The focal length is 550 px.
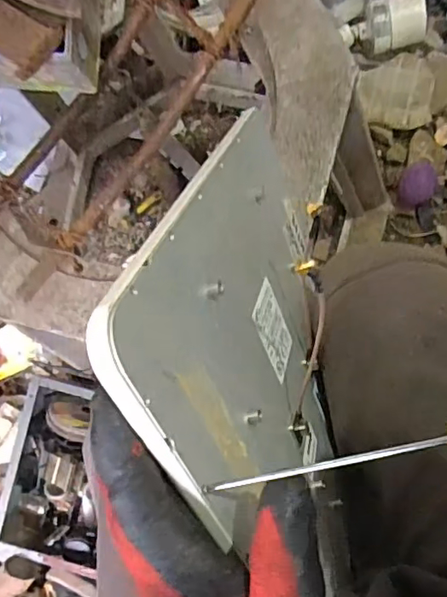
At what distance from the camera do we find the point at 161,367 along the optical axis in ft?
0.71

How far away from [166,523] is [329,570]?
0.638 ft

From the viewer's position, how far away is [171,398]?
0.21m

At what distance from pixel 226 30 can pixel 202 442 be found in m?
0.42

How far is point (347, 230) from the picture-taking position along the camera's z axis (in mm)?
813

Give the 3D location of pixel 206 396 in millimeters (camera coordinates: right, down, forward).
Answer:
(-7, 45, 241)

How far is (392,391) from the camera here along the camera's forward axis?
1.147 feet

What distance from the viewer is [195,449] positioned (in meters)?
0.22

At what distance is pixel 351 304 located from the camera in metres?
0.37

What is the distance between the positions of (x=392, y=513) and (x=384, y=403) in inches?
3.40

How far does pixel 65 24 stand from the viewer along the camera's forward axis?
0.51 metres

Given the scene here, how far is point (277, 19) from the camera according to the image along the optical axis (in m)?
0.53

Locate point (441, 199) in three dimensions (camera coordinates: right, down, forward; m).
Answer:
(0.319, -0.131, 0.829)

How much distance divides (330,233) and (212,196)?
0.58m

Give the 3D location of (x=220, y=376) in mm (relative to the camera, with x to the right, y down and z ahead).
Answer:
(0, 39, 261)

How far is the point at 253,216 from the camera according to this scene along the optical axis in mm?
365
